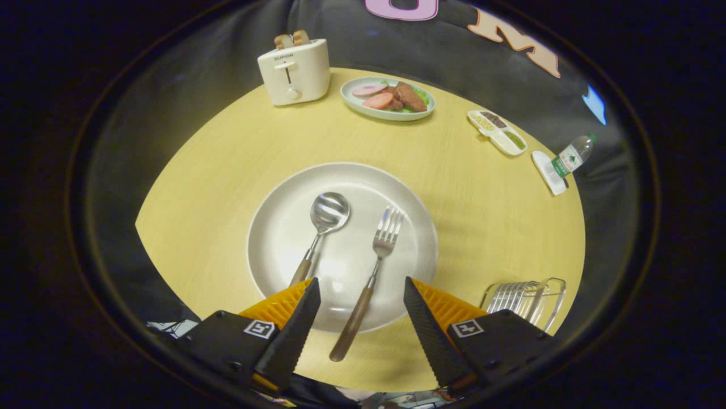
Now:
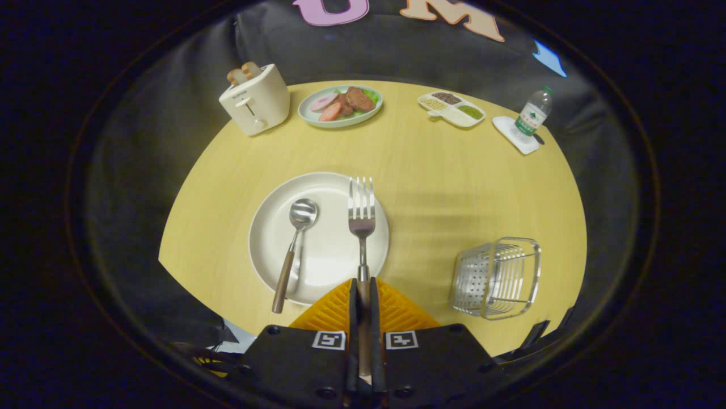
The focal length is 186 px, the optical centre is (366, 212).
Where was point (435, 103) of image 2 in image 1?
[484, 121]
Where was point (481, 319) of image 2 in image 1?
hidden
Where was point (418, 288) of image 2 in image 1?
hidden
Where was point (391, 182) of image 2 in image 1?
[435, 194]
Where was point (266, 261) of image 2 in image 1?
[266, 264]
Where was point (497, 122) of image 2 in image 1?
[535, 156]
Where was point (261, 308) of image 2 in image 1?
hidden
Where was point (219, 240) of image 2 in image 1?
[209, 220]
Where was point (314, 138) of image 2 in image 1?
[353, 125]
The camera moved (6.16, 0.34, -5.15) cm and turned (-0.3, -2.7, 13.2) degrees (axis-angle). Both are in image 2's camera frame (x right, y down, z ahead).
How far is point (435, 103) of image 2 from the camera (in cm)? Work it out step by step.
Same point in image 1: (484, 121)
Lens distortion: too large to triangulate
Estimated depth ≈ 37.9 cm
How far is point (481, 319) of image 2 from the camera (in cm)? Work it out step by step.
Same point in image 1: hidden, so can't triangulate
Estimated depth ≈ 19.4 cm
